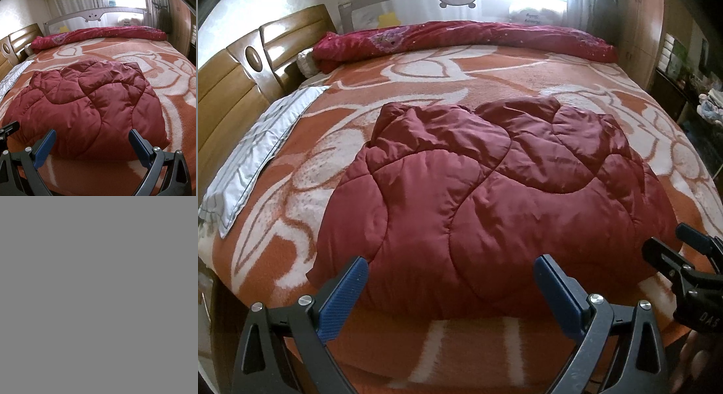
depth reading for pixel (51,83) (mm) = 265
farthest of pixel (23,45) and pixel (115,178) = pixel (23,45)
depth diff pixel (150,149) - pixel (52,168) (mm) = -103
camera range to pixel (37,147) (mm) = 64
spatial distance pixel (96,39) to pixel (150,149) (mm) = 1029
